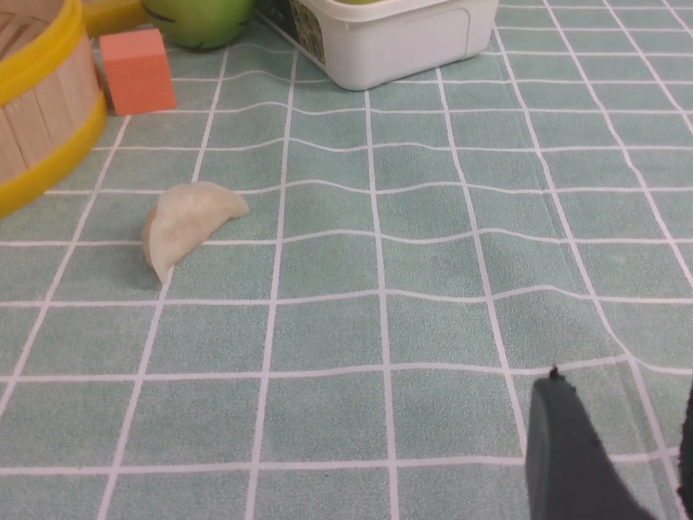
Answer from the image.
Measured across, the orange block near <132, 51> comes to 35 mm.
